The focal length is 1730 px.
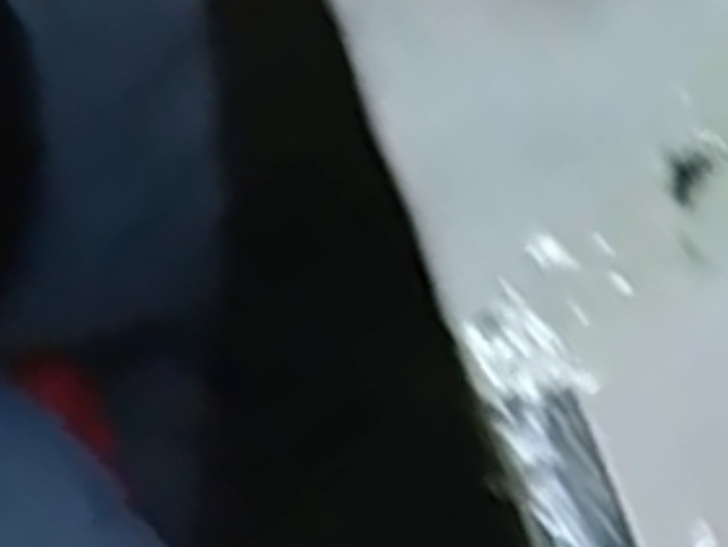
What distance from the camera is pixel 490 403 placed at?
1.606 feet

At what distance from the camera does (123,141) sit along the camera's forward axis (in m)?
0.84

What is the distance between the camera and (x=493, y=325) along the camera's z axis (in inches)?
20.46

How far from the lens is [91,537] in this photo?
0.68 m

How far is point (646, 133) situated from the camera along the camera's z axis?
56.2 centimetres

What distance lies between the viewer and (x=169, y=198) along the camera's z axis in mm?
845

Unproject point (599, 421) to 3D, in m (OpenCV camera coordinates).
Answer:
(0.067, 0.042, 0.491)

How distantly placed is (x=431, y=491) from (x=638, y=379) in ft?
1.76

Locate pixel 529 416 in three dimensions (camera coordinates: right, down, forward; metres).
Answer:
(0.047, 0.040, 0.489)

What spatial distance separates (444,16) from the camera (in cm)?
61.2

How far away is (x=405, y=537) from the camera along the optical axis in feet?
3.41

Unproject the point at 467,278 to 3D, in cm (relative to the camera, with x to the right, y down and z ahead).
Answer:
(3.2, 0.2, 53.0)

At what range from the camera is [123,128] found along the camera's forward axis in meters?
0.84

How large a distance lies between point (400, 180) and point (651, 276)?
89 millimetres

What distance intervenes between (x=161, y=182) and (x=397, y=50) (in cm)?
26.8
